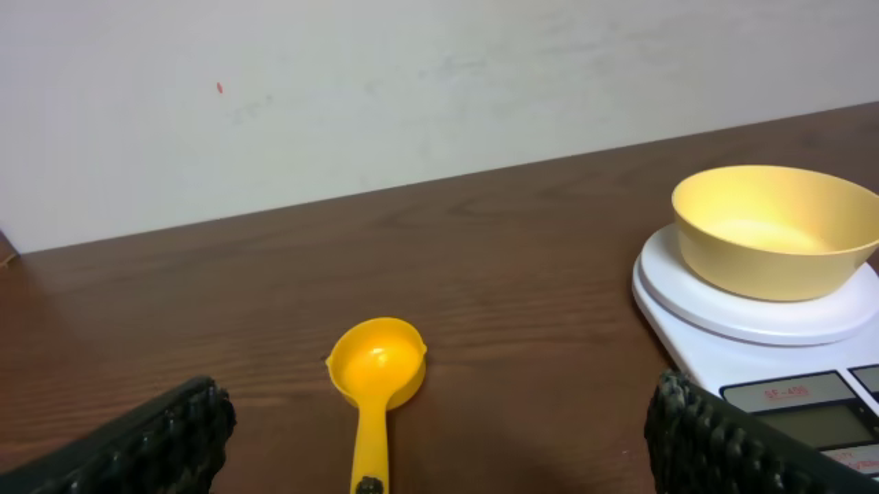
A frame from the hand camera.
<question>To centre the scale seen at (783, 356) in the photo, should the camera be panned left or right?</question>
<answer>right</answer>
<question>To look directly at the scale seen at (783, 356), should a person sharing the camera's viewpoint turn left or right?</question>
<answer>right</answer>
